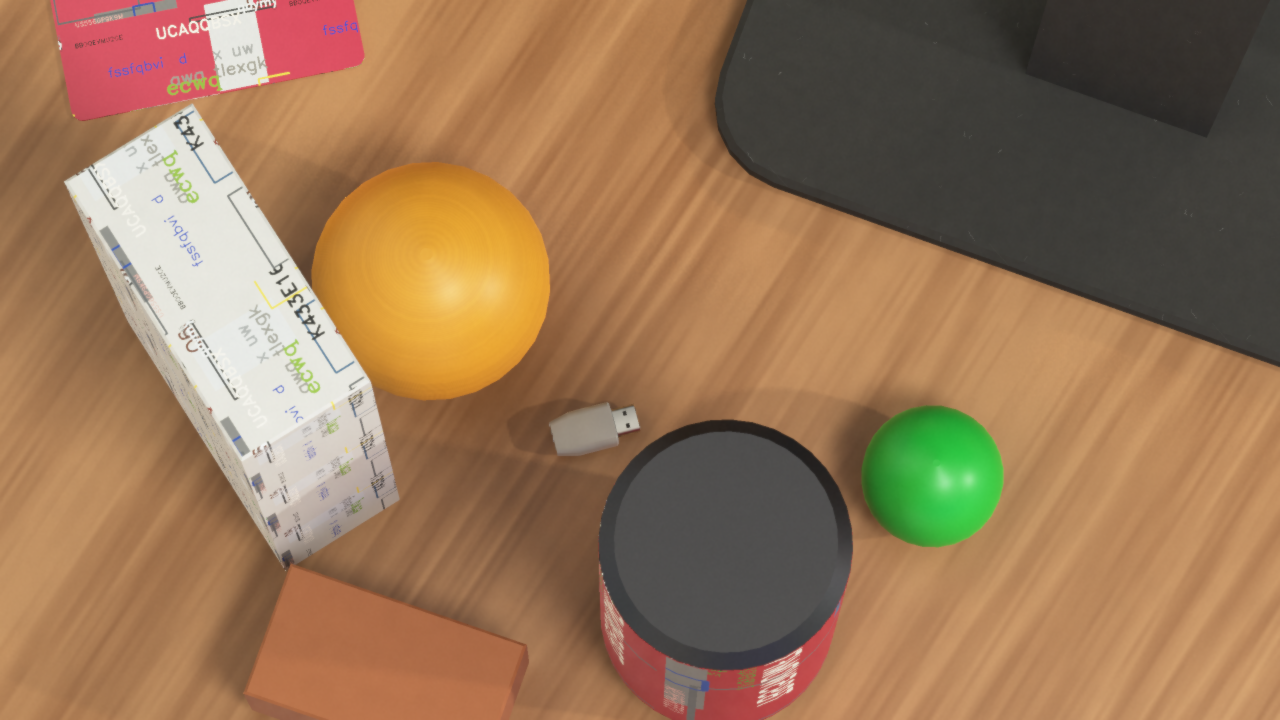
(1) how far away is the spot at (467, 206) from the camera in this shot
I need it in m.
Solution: 1.37
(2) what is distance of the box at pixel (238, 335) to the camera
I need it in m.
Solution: 1.25
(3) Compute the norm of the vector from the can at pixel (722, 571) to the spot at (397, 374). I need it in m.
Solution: 0.13
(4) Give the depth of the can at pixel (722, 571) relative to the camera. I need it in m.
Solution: 1.29
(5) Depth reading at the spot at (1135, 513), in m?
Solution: 1.41
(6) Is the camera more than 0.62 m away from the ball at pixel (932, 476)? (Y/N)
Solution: Y
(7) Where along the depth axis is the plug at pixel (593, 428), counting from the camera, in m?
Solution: 1.41
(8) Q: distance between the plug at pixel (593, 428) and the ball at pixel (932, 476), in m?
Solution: 0.10
